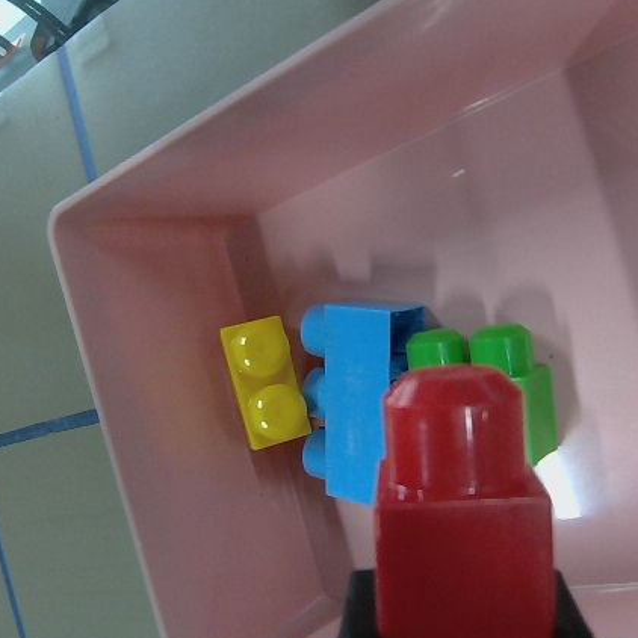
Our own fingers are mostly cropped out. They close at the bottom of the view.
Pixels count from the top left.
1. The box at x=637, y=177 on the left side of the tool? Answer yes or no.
No.
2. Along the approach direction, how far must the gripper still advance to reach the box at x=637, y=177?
5.4 in.
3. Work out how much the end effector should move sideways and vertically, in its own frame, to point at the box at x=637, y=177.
Right: 3.2 in, up: 4.6 in.
